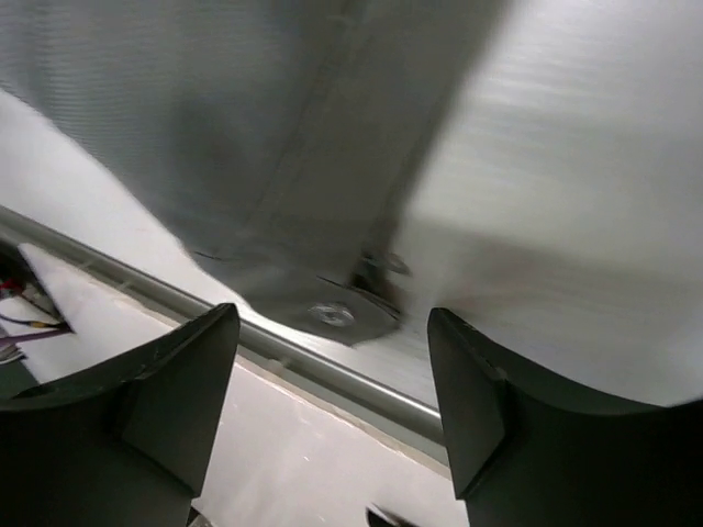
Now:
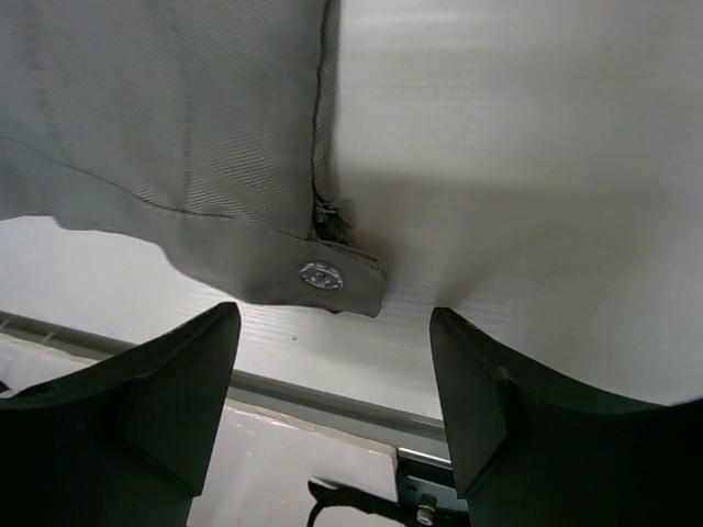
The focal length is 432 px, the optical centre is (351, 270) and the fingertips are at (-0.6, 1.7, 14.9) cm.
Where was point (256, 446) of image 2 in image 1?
[321, 453]
